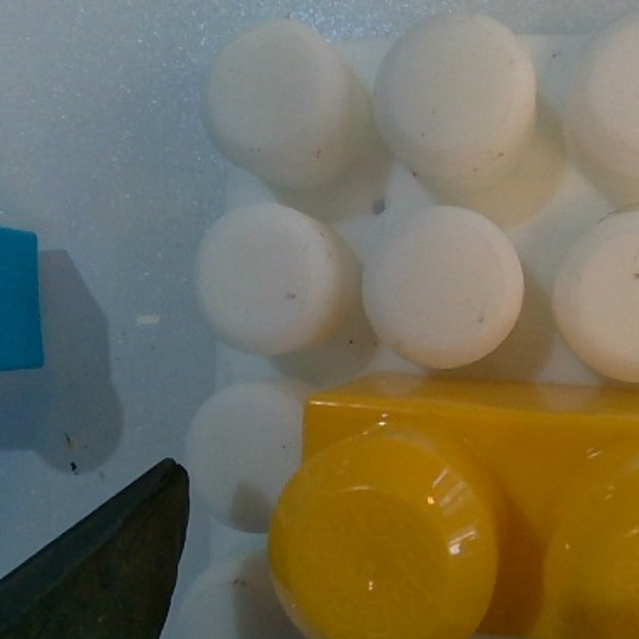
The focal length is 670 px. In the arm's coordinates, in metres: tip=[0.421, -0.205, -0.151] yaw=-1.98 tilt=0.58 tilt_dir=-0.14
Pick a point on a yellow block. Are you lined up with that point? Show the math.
Yellow block: at (602, 522)
Spot straight below the gripper: (456, 492)
Error right in the image ≈ 0.017 m
Error up in the image ≈ 0.003 m
Image right, in the arm's axes = (cos(yaw), sin(yaw)) = (cos(-1.98), sin(-1.98)) = (-0.398, -0.917)
Image up, in the arm's axes = (-sin(yaw), cos(yaw)) = (0.917, -0.398)
Move = error right · image right + error up · image up = 0.017 · (-0.398, -0.917) + 0.003 · (0.917, -0.398) = (-0.004, -0.017) m
New position = tip + move = (0.421, -0.205) + (-0.004, -0.017) = (0.417, -0.222) m
Distance to move = √((-0.004)² + (-0.017)²) = 0.017 m
Lined up (within 0.02 m)? 0.017 < 0.02, so yes
